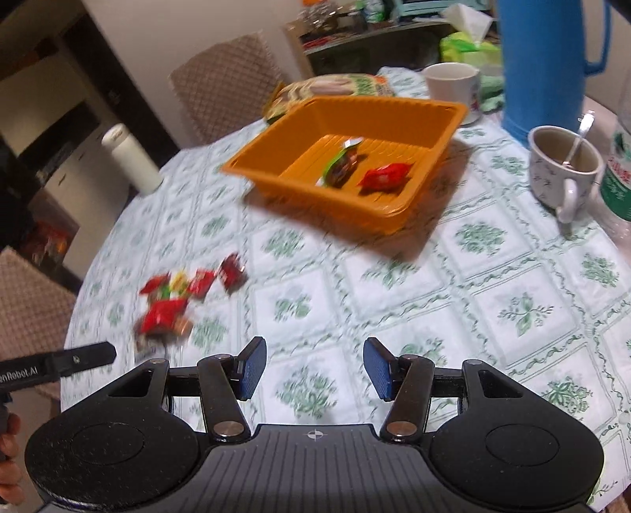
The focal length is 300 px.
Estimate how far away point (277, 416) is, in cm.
22.8
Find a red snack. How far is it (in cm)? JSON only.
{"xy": [389, 177], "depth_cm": 31.1}
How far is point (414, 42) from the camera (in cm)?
100.2
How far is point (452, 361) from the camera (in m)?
0.205
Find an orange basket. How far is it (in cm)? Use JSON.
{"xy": [286, 161], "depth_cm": 43.1}
